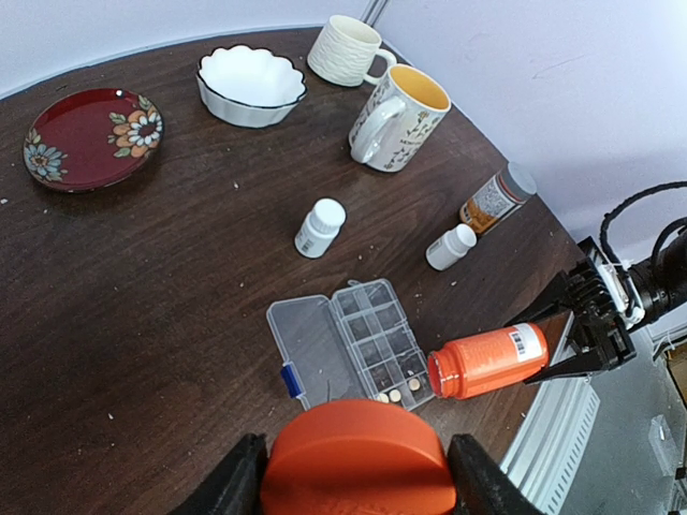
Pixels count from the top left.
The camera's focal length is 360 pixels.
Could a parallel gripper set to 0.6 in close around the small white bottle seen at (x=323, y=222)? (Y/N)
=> N
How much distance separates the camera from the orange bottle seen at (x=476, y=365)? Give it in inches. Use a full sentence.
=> From the viewpoint of this photo, the orange bottle seen at (x=476, y=365) is 10.9 in away.
